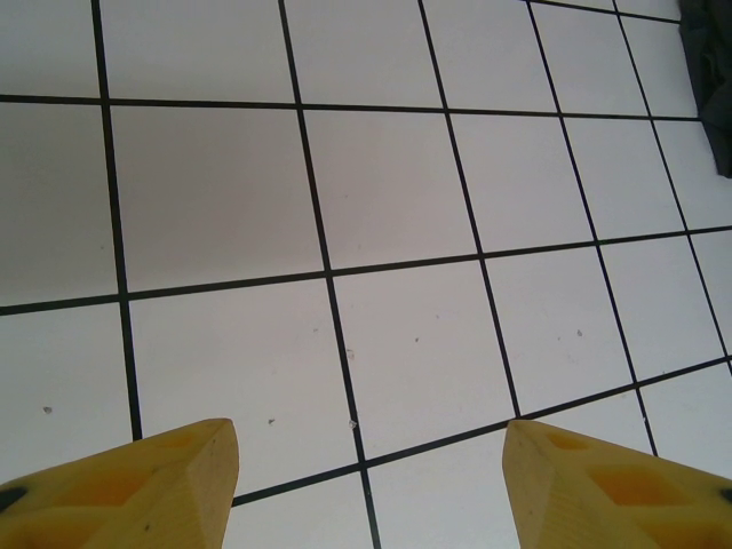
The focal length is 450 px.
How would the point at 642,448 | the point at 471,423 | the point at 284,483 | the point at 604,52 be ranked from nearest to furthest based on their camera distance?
the point at 284,483
the point at 471,423
the point at 642,448
the point at 604,52

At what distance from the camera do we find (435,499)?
0.24m

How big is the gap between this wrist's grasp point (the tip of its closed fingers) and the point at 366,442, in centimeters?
14.6

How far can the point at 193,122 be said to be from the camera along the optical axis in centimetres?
23.7

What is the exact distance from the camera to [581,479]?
2.61 inches

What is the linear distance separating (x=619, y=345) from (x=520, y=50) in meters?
0.23

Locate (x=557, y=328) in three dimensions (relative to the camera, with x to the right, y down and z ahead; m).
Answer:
(0.124, 0.033, 0.289)

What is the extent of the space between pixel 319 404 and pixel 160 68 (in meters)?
0.19

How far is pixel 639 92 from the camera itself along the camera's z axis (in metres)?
0.38

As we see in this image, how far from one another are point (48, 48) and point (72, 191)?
0.07m

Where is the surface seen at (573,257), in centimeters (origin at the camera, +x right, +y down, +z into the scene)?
(14.3, -1.3, 30.7)

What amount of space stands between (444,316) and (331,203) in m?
0.09

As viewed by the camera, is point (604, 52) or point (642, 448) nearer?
point (642, 448)

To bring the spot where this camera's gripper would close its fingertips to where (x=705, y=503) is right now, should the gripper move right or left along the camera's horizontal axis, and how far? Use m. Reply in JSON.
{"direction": "right", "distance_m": 0.045}

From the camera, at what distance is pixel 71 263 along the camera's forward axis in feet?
0.67

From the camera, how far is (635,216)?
1.110ft

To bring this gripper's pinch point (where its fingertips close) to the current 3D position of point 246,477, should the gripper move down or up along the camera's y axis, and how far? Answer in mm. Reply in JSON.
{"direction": "down", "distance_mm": 58}

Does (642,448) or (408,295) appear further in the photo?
(642,448)

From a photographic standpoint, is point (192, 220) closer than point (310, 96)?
Yes

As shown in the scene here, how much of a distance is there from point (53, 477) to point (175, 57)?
0.23 metres

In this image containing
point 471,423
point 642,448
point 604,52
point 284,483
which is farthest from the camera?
point 604,52

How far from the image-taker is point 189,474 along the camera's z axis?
7.0cm

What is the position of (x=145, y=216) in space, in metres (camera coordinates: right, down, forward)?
(-0.106, -0.029, 0.218)

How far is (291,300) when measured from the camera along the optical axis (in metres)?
0.23

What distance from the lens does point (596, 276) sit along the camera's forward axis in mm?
311

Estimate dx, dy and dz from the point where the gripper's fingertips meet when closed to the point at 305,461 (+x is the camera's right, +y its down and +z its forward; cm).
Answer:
(-2.9, 5.5, 12.5)

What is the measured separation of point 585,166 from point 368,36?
7.12 inches
